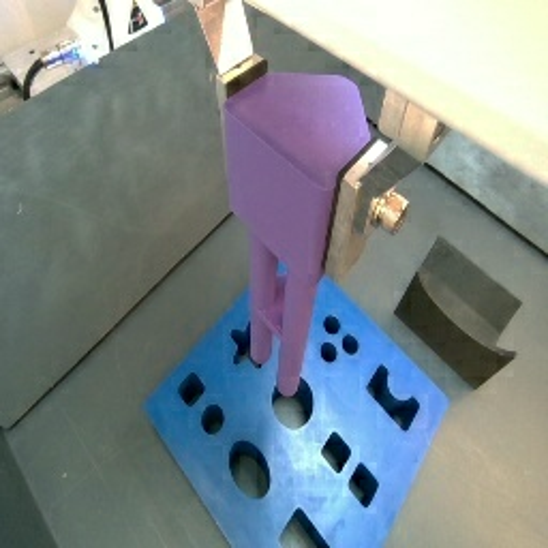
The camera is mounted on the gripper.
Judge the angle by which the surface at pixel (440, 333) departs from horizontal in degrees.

89

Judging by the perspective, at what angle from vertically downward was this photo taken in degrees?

34

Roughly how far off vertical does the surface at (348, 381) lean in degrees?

89

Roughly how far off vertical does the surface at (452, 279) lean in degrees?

39

